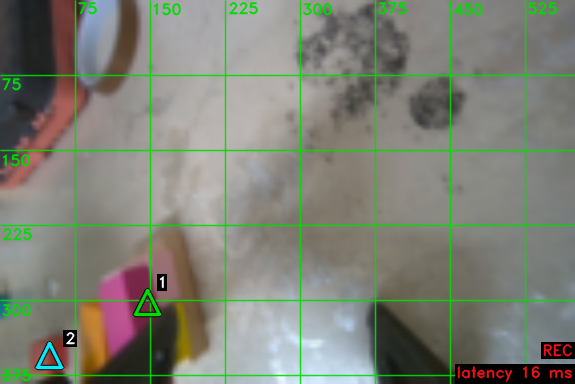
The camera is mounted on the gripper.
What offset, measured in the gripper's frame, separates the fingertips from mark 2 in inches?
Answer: 9.2 inches to the left, 6.6 inches down, 3.1 inches forward
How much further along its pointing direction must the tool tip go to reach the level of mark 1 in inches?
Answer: About 1.0 inches
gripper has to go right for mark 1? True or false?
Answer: False
